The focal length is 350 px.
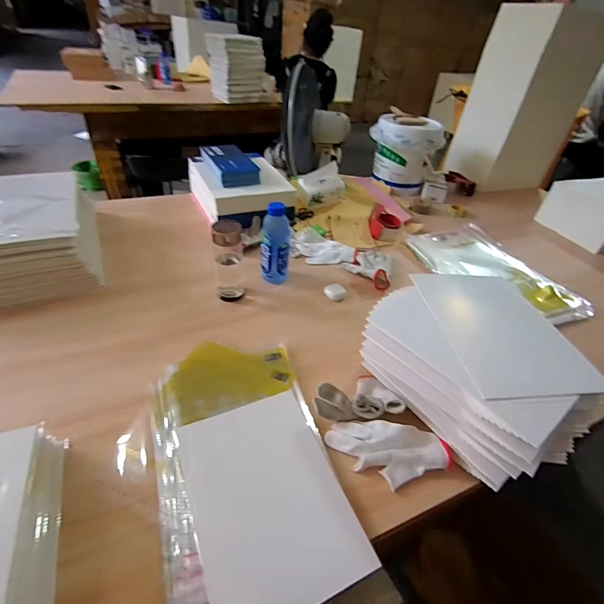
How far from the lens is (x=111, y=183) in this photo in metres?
2.244

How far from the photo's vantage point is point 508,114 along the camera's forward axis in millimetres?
1317

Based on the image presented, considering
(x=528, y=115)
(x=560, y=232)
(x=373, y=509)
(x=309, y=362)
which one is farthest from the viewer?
(x=528, y=115)

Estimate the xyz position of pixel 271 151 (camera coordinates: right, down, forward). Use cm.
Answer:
(-21.0, -102.3, 234.9)

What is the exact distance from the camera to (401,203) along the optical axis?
1310 millimetres

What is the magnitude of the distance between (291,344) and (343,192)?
666 millimetres

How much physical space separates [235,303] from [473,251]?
77.1cm

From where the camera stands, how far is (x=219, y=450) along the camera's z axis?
528 mm

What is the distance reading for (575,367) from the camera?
21.79 inches

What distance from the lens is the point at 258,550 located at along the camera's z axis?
456mm

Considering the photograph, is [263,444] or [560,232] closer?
[263,444]

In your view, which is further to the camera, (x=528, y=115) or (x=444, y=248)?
(x=528, y=115)

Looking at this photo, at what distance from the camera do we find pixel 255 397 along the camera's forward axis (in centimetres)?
62.8

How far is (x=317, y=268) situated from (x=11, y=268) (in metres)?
0.691

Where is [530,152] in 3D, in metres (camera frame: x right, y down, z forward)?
(0.994, -0.650, 1.504)

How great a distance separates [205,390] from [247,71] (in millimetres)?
2333

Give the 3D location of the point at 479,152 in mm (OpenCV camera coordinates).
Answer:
(751, -633, 1466)

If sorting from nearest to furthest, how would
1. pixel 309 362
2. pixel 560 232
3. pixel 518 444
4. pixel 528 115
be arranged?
pixel 518 444 → pixel 309 362 → pixel 560 232 → pixel 528 115

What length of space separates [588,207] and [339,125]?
0.947m

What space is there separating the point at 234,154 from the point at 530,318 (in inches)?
38.15

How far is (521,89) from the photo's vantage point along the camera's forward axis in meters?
1.257

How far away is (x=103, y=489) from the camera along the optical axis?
0.492 meters

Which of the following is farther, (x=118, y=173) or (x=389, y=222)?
(x=118, y=173)
